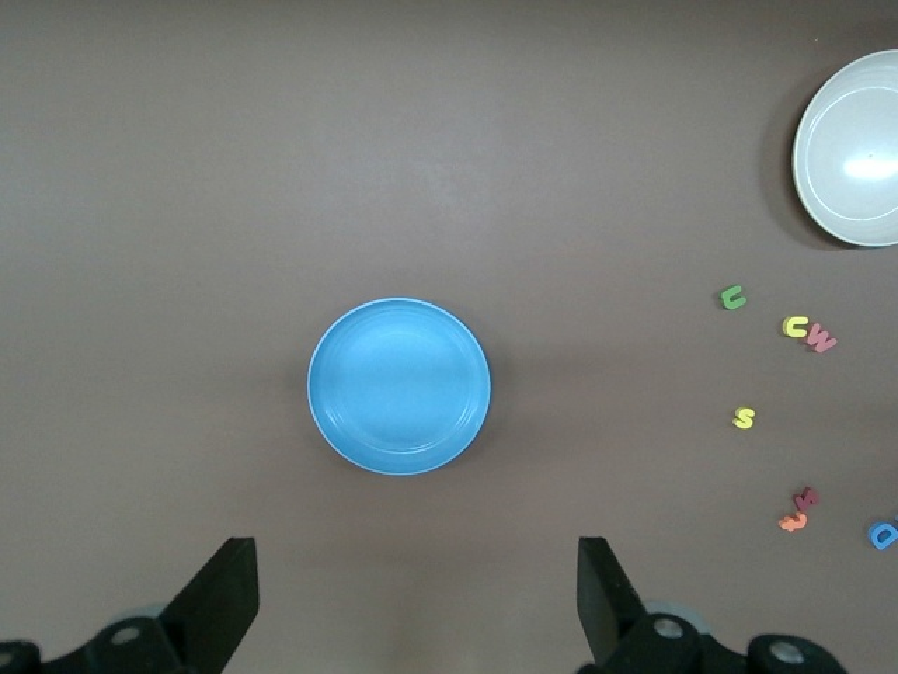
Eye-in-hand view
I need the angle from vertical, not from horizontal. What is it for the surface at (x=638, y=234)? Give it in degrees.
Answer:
90
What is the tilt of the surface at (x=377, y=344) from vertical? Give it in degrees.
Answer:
89
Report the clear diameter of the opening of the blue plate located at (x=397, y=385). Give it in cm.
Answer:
18.6
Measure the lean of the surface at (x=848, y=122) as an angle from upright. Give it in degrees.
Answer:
88
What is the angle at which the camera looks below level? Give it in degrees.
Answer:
81
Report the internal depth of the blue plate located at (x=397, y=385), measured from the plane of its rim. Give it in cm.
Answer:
1.8
